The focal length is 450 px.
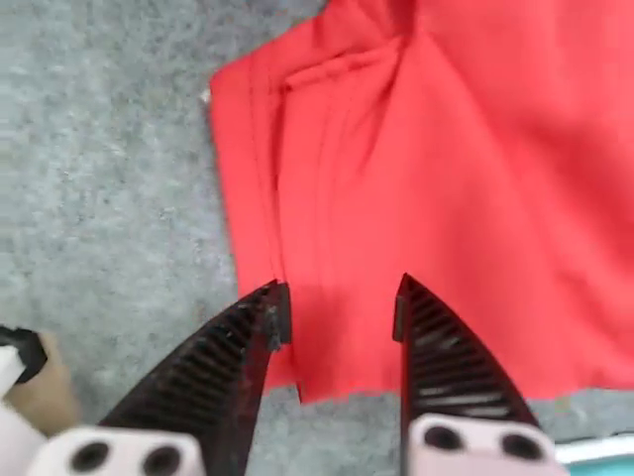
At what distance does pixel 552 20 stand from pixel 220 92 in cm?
9.4

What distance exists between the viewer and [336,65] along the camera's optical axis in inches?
5.03

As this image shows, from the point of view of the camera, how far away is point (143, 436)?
0.074 meters

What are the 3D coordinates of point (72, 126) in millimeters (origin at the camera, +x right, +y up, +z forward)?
(-67, 29, 126)

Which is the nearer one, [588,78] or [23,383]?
[588,78]

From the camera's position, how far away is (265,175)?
5.43 inches

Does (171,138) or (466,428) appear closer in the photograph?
(466,428)

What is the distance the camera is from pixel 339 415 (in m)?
0.178

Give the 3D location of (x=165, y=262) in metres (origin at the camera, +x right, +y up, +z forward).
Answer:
(-0.047, -0.010, 0.146)

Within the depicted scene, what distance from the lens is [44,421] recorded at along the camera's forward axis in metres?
0.164

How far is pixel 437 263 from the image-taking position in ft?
0.484

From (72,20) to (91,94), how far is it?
0.061ft

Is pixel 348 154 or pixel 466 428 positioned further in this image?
pixel 348 154

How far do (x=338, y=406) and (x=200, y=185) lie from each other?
0.101 m

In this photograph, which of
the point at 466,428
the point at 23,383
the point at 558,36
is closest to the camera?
the point at 466,428

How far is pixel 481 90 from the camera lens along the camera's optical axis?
0.435ft

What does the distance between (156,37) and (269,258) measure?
7.2 cm

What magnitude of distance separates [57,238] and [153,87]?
55mm

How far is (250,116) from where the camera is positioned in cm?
13.1

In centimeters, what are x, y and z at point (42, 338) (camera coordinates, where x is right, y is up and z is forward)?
(-9.0, -3.6, 15.1)

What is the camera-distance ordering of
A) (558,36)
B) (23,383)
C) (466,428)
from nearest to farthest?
(466,428) < (558,36) < (23,383)

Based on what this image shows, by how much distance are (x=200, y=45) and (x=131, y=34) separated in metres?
0.018

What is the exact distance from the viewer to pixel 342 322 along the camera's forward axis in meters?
0.155
